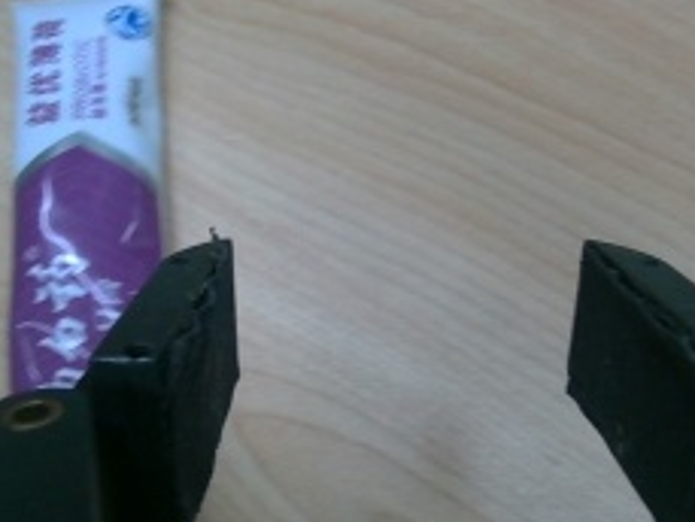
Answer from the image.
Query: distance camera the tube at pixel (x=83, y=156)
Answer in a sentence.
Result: The picture puts the tube at pixel (x=83, y=156) at a depth of 16.3 cm.
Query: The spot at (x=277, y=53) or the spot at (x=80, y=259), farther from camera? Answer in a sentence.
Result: Of the spot at (x=277, y=53) and the spot at (x=80, y=259), the one farther from the camera is the spot at (x=277, y=53).
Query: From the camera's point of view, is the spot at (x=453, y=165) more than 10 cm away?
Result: Yes.
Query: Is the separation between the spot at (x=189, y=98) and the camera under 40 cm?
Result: Yes.
